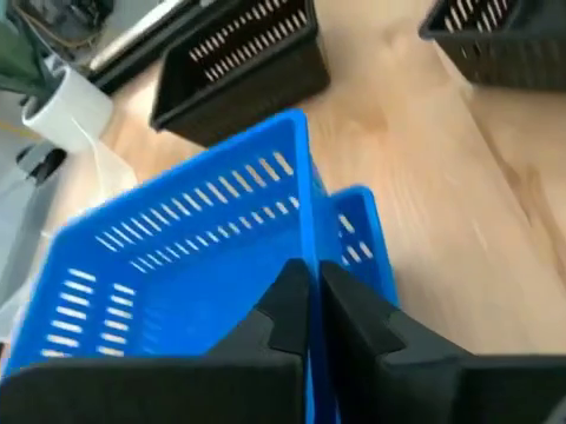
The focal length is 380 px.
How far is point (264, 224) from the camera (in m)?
0.187
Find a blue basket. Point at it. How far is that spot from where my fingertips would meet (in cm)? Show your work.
Where the fingertips would meet: at (313, 283), depth ≈ 11.0 cm
Blue basket: at (165, 263), depth ≈ 21.4 cm
Ahead = object depth − fingertip depth = 21.4 − 11.0 = 10.4 cm
Right of the fingertips ≈ -7.3 cm
Down from the fingertips ≈ 0.7 cm
Total distance = √(ahead² + right² + down²) = √(10.4² + (-7.3)² + 0.7²) = 12.7 cm
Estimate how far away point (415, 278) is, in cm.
20.5
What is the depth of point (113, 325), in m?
0.203
